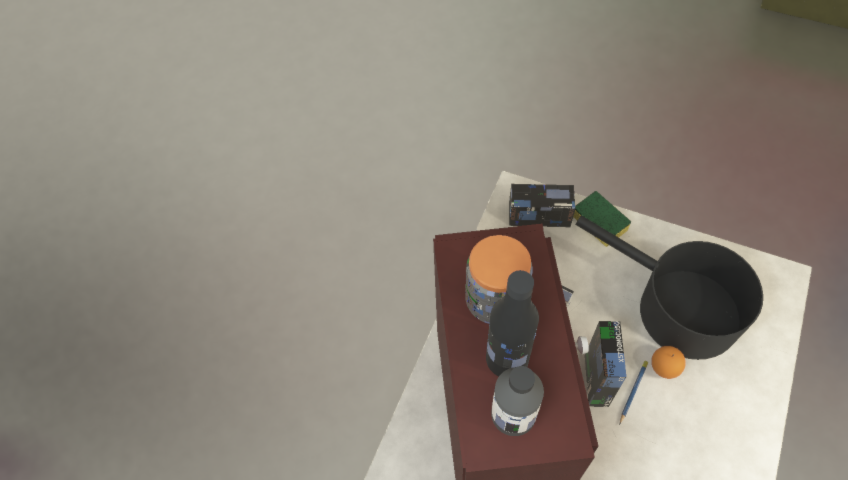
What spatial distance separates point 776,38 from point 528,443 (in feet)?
8.02

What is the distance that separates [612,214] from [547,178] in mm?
981

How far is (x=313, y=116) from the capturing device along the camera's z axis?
2.66m

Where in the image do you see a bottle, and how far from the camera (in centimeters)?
(516, 401), 86.2 centimeters

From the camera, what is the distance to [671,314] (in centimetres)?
142.6

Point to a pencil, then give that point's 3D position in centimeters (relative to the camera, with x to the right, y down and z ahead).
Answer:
(633, 391), at (39.1, 28.3, 134.4)

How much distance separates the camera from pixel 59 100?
2.75 meters

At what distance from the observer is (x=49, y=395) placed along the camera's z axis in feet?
7.01

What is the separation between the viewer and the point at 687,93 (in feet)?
8.72

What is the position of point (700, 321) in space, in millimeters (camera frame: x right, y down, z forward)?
(544, 160, 1416)

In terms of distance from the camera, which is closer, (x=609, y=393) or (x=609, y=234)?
(x=609, y=393)

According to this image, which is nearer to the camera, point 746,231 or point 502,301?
point 502,301

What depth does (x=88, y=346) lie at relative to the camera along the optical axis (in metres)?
2.21

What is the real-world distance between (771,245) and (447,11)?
1.52 meters

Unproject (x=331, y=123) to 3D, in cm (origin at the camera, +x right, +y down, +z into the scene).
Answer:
(-33.9, -42.8, 264.1)

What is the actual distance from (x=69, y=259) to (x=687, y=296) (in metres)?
1.94

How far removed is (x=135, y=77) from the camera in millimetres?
2794

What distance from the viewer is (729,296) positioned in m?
1.44

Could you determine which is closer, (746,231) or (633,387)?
(633,387)
